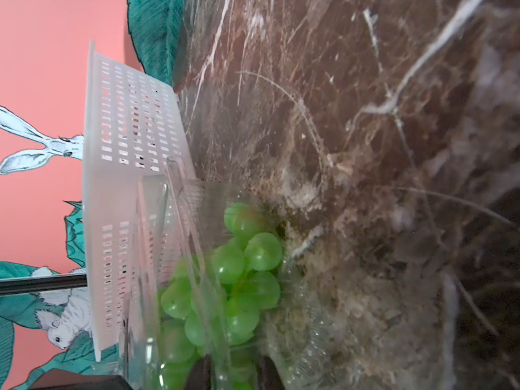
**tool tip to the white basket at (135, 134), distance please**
Approx. 25.1 centimetres.

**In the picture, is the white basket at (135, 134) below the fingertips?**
No.

